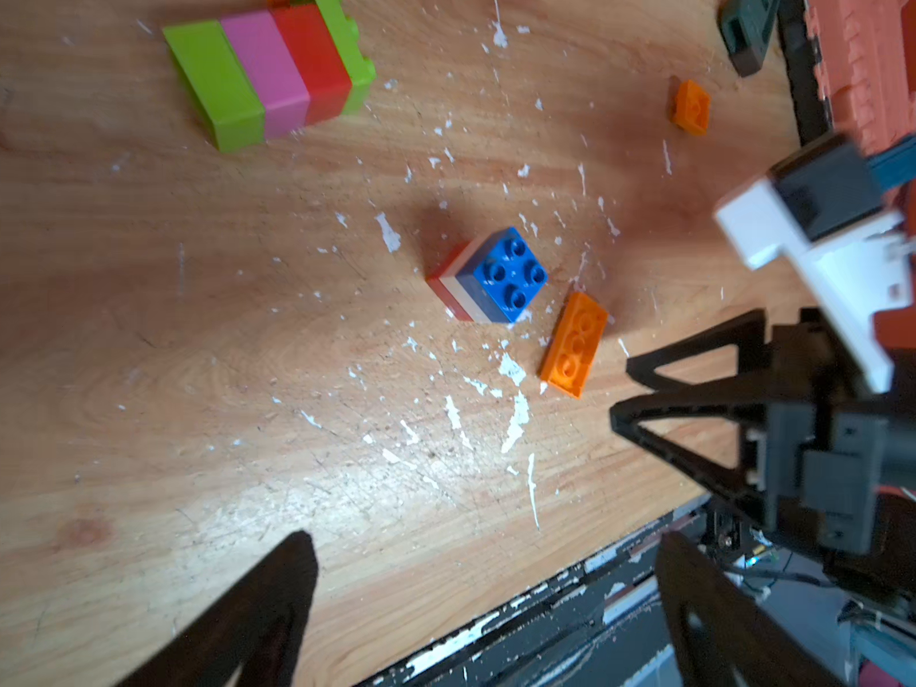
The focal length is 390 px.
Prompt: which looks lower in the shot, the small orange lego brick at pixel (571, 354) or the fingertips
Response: The fingertips

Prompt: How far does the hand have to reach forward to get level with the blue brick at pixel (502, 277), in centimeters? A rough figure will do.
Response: About 10cm

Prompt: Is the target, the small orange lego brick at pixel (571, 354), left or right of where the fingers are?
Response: Right

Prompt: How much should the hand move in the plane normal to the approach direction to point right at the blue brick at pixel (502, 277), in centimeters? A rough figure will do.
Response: 1cm right, 3cm up

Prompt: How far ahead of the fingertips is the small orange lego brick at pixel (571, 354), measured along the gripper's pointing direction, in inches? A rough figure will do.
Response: About 7in

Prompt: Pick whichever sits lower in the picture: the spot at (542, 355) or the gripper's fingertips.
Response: The gripper's fingertips

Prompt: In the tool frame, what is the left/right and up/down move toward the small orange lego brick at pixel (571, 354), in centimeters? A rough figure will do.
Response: 6cm right, 5cm down

